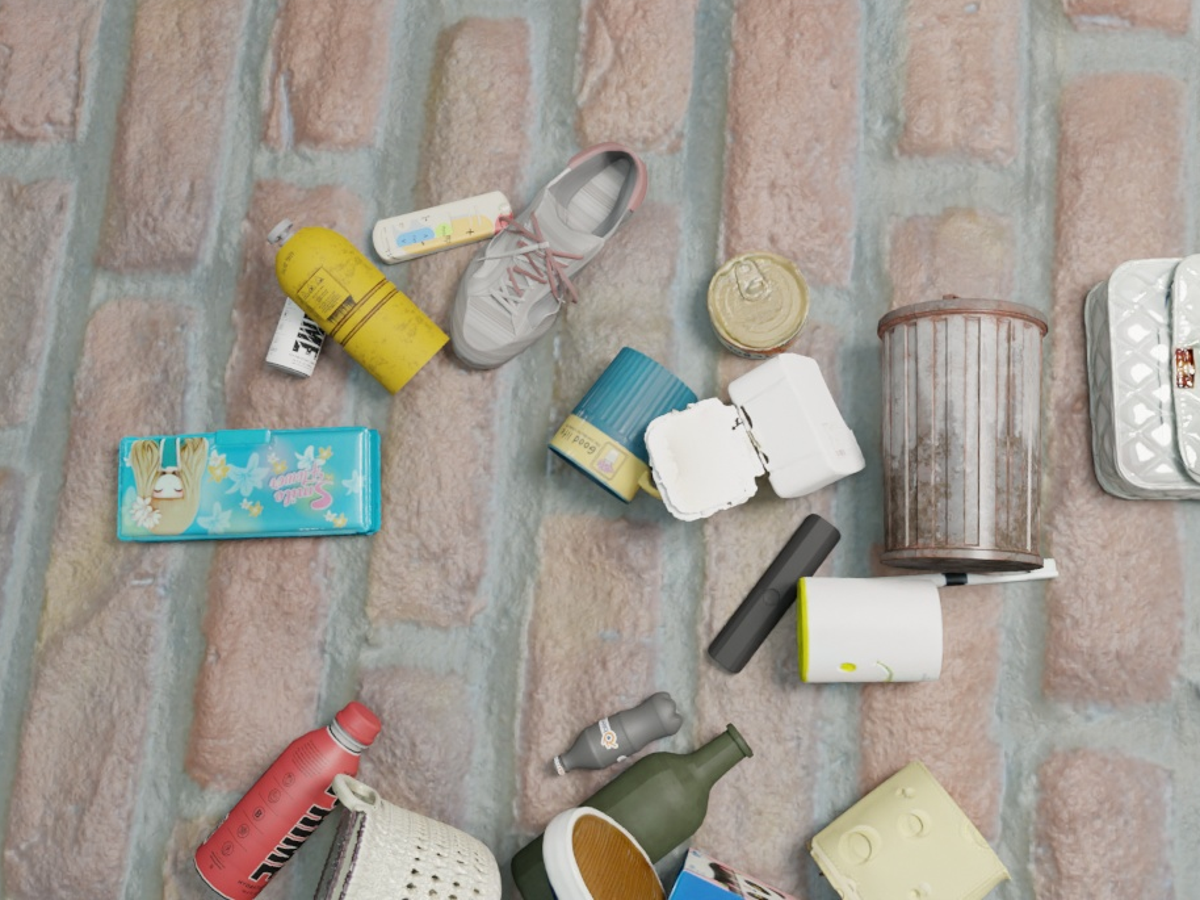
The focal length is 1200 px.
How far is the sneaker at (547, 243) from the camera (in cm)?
101.6
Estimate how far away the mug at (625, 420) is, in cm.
99.2
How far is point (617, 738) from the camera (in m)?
0.961
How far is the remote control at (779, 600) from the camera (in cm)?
99.5
